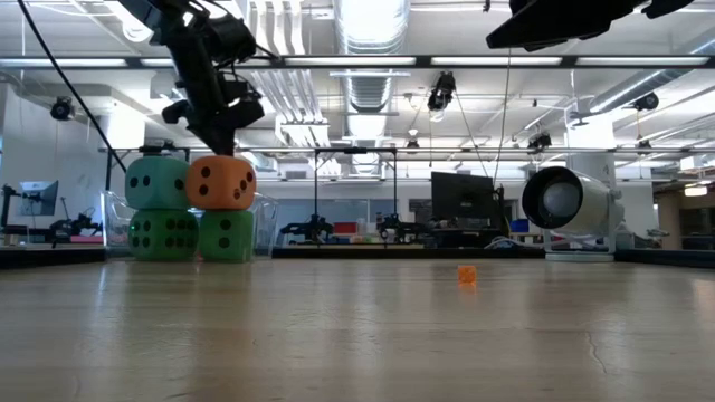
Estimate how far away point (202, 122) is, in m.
0.628
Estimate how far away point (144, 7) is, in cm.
51.8
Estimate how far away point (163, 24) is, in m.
0.542
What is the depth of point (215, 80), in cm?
58.1
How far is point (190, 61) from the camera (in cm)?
54.7
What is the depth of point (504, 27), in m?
0.306
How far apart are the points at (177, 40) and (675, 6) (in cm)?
56.2
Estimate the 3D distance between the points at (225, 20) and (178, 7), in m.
0.087
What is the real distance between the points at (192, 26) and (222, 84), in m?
0.093
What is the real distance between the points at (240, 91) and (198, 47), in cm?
10.4
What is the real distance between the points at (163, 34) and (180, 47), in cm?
2.6
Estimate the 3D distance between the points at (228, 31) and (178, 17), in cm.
7.4
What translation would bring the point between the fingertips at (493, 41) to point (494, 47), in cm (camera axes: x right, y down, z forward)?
0.2, 0.4, 0.2
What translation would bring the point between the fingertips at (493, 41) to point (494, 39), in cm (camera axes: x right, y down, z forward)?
-0.1, 0.0, -0.5
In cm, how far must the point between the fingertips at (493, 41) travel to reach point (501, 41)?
0.7
